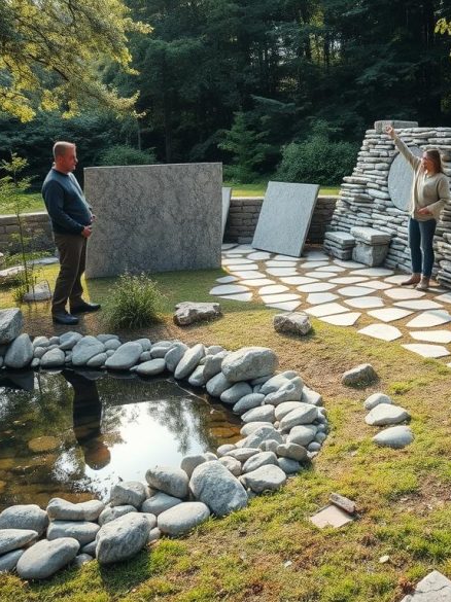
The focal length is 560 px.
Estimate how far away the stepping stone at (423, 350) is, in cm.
443.4
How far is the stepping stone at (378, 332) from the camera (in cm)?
492.2
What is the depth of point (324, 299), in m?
6.062
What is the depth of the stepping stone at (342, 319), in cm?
532.0
